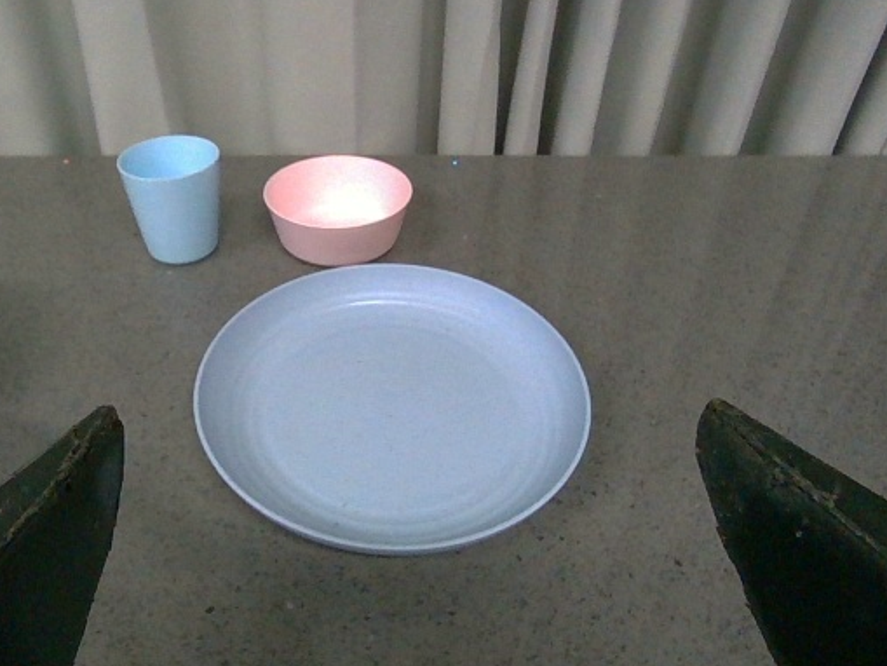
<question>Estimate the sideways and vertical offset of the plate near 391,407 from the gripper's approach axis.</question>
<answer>Right: 0.6 inches; down: 8.3 inches.</answer>
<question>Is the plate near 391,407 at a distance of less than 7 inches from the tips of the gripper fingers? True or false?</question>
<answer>False.</answer>
